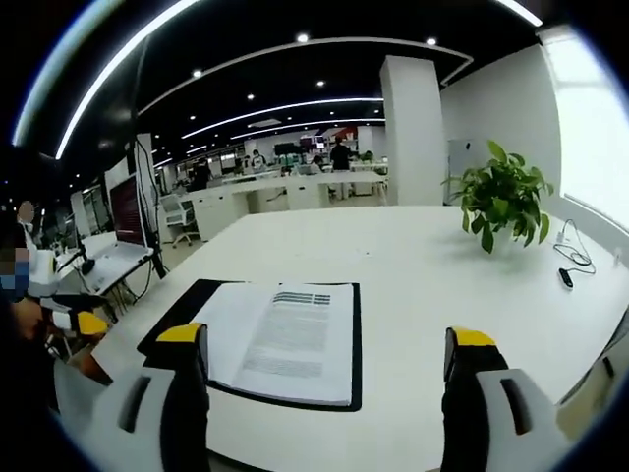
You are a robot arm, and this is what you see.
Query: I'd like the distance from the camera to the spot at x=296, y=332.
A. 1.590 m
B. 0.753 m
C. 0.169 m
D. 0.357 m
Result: D.
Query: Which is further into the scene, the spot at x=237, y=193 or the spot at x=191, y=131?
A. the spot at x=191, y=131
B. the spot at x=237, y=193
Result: A.
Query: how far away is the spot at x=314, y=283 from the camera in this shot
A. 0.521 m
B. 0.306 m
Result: A.
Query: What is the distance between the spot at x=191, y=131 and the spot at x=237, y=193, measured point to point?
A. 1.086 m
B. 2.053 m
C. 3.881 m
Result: C.
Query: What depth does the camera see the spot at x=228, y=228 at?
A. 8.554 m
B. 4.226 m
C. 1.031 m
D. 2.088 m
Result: C.
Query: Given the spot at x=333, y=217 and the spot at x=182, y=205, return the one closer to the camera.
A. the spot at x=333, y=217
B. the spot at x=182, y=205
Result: A.
